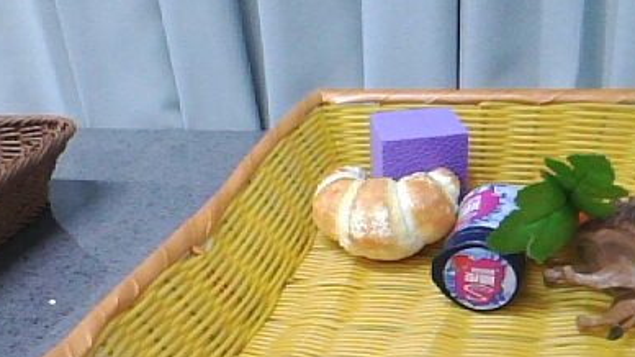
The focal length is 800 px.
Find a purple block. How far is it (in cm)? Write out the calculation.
Location: (416, 140)
Endpoints: (372, 149), (467, 149)
Span in the image = 467 - 372 = 95 px
Actual span ~ 6.3 cm
Depth = focal length * actual span / span in the image = 800 * 6.3 / 95 = 53.1 cm
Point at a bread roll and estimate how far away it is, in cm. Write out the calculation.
Location: (383, 218)
Endpoints: (313, 211), (455, 215)
Span in the image = sqrt((455 - 313)**2 + (215 - 211)**2) = 142 px
Actual span ~ 9.3 cm
Depth = focal length * actual span / span in the image = 800 * 9.3 / 142 = 52.4 cm
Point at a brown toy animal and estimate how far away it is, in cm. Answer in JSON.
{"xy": [612, 243], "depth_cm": 45.4}
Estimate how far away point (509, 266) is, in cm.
44.2
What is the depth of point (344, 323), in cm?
46.6
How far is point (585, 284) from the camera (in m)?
0.44
